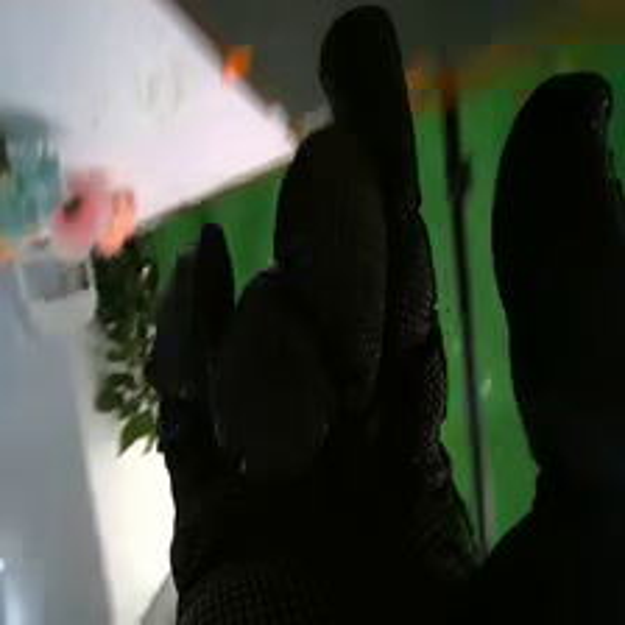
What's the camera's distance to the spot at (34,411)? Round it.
8 ft

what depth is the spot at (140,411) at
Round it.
9 ft

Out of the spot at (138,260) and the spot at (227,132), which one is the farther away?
the spot at (138,260)

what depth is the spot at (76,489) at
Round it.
9 ft

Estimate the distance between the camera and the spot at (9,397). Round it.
8 ft

